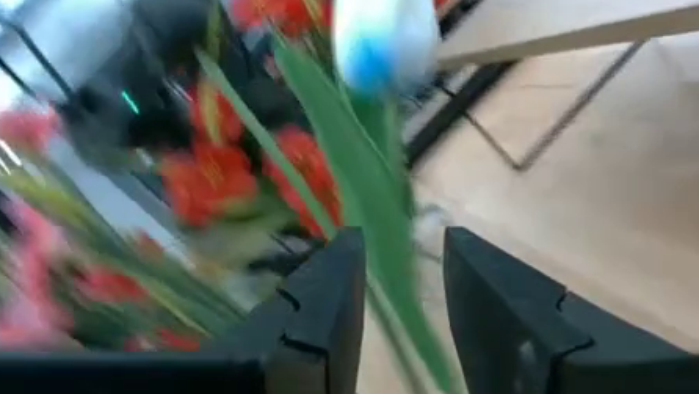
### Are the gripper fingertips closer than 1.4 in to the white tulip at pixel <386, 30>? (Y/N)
N

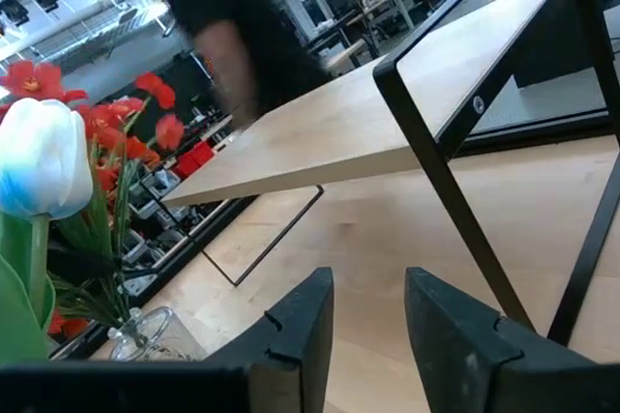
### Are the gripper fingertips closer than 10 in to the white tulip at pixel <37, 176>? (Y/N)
Y

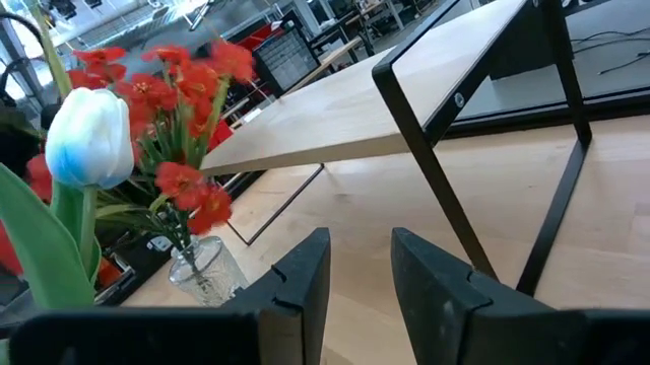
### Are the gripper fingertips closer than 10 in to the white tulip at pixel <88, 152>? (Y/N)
Y

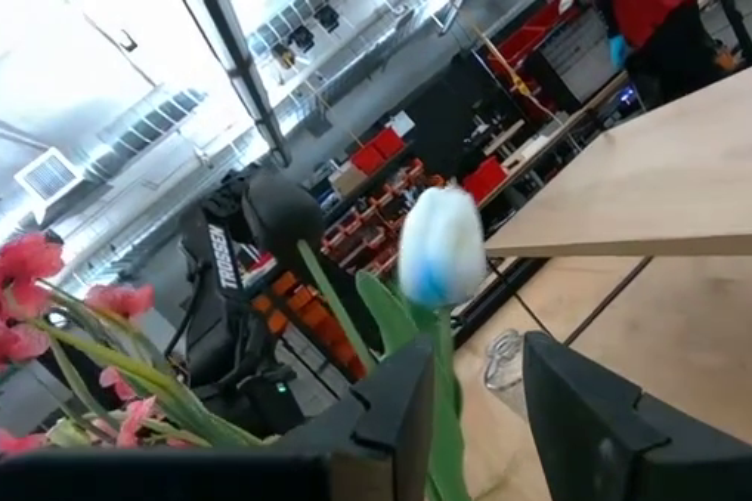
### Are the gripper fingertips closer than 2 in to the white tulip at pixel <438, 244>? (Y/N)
N

